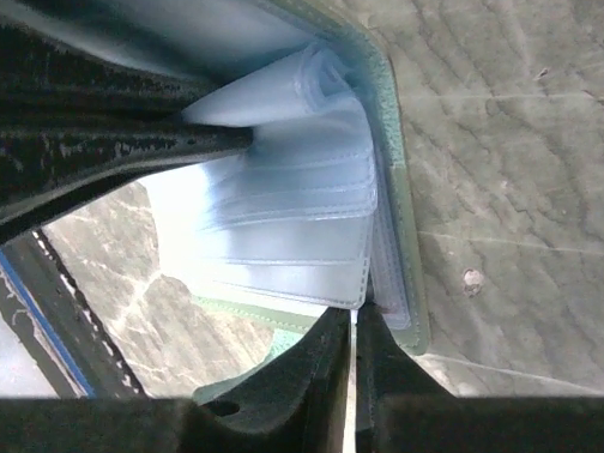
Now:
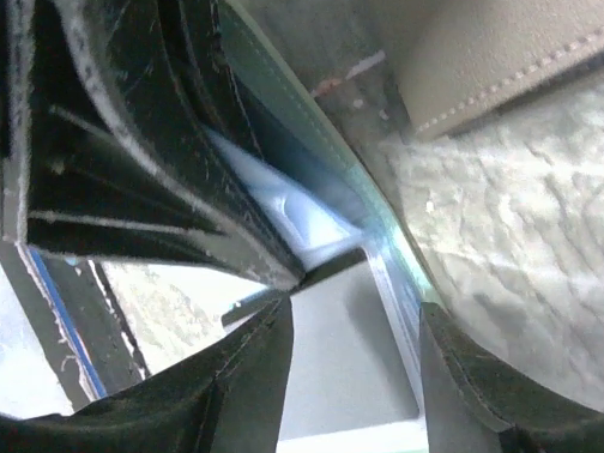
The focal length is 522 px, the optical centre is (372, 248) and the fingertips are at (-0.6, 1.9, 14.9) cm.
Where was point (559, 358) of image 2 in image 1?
[447, 197]
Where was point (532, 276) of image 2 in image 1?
[406, 104]
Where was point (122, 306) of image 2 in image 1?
[55, 245]
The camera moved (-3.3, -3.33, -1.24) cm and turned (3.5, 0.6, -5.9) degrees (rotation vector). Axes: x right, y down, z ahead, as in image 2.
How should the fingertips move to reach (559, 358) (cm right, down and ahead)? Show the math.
Same point in image 1: (447, 197)
Lens distortion: small
Corrected for the turn = (447, 197) rotated by (-3.5, -0.6, 5.9) degrees = (444, 237)
Disparity in y = 237 − 358 = -121 px
Pixels from centre = 237 − 248 = -11 px
Depth = (focal length × move down − pixels from centre × move ahead) ÷ disparity = (522 × (-3.33) − (-11) × (-1.24)) ÷ (-121) = (-1738.26 − 13.64) ÷ (-121) = -1751.9 ÷ (-121) = 14.5 cm
Right of the camera = (x − centre x) × depth ÷ focal length = (559 − 372) × 14.5 ÷ 522 = 5.2 cm
Down from the camera = (y − centre y) × depth ÷ focal length = (358 − 248) × 14.5 ÷ 522 = 3.1 cm
From the fingertips = (right, down, depth) − fingertips = (5.2, 3.1, 14.5) − (-0.6, 1.9, 14.9) = (5.8, 1.2, -0.4) cm
Between the fingers? no
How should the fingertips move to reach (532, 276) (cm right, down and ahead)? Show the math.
Same point in image 1: (406, 104)
Lens distortion: small
Corrected for the turn = (406, 104) rotated by (-3.5, -0.6, 5.9) degrees = (413, 142)
Disparity in y = 142 − 276 = -134 px
Pixels from centre = 142 − 248 = -106 px
Depth = (focal length × move down − pixels from centre × move ahead) ÷ disparity = (522 × (-3.33) − (-106) × (-1.24)) ÷ (-134) = (-1738.26 − 131.44) ÷ (-134) = -1869.7 ÷ (-134) = 14.0 cm
Right of the camera = (x − centre x) × depth ÷ focal length = (532 − 372) × 14.0 ÷ 522 = 4.3 cm
Down from the camera = (y − centre y) × depth ÷ focal length = (276 − 248) × 14.0 ÷ 522 = 0.8 cm
From the fingertips = (right, down, depth) − fingertips = (4.3, 0.8, 14.0) − (-0.6, 1.9, 14.9) = (4.9, -1.1, -0.9) cm
Between the fingers? maybe
